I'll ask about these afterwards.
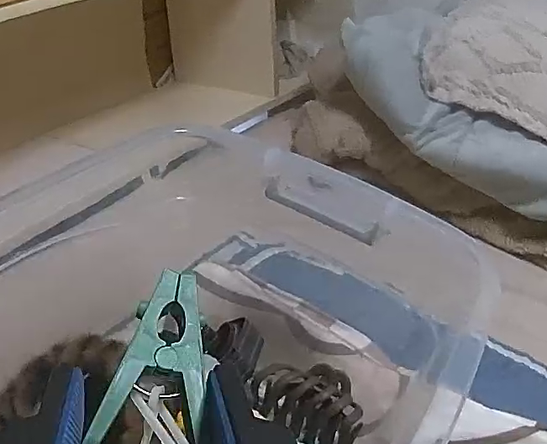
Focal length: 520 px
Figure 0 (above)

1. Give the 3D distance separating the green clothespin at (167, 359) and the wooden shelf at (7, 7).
488 mm
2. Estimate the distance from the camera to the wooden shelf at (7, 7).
450 mm
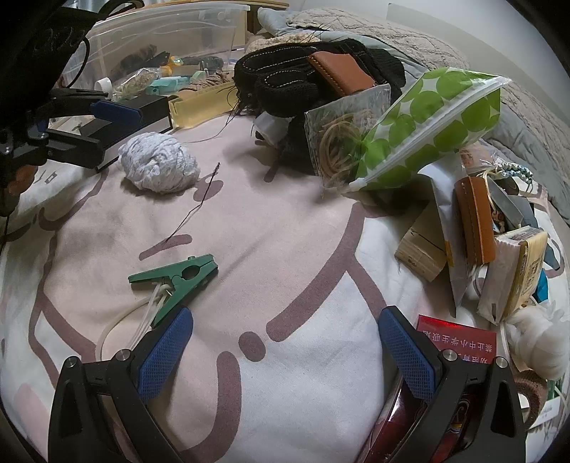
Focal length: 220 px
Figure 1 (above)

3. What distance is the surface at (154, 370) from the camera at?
62 mm
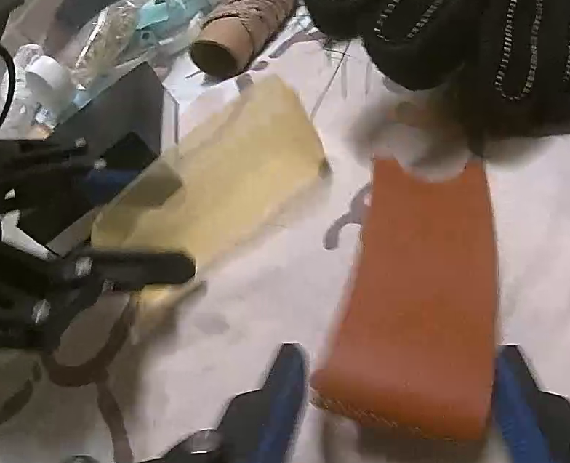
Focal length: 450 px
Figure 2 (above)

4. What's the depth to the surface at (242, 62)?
303 mm
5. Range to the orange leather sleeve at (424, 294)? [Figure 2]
116 mm
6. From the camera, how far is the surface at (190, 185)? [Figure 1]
147 mm
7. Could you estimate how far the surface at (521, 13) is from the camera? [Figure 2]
147 mm
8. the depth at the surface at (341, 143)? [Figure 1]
134 mm
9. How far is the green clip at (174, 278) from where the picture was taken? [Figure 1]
100 mm
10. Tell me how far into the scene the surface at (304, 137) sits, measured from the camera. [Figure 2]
192 mm
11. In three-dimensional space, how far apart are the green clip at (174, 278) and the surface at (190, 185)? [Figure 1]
78 mm
